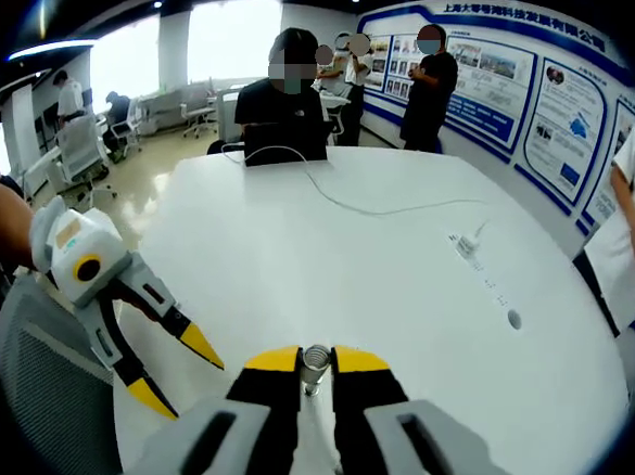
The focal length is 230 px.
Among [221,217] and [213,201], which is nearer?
[221,217]

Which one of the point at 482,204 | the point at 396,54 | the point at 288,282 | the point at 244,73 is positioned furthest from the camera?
the point at 244,73

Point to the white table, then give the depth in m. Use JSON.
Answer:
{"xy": [347, 243], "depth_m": 0.371}

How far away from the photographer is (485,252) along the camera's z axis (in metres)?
0.393

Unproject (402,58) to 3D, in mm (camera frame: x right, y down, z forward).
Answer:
(1211, -2580, 2360)

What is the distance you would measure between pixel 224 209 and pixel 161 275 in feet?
0.586

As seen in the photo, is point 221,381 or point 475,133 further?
point 475,133

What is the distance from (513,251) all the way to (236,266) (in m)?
0.607

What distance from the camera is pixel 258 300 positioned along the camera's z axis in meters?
0.275

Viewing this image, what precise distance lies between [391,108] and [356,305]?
11.675ft

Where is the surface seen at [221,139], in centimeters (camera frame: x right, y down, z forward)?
(-53.7, -55.4, 112.6)

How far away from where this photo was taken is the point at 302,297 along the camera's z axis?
286 millimetres

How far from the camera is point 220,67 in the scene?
2.955 meters

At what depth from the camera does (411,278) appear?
0.325 meters

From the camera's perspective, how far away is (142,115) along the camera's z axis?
2.816 m

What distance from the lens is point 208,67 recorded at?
2872mm

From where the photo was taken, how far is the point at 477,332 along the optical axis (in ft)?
0.831

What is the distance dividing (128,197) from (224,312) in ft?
7.920

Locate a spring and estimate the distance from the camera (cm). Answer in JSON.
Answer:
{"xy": [314, 357], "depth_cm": 11.5}
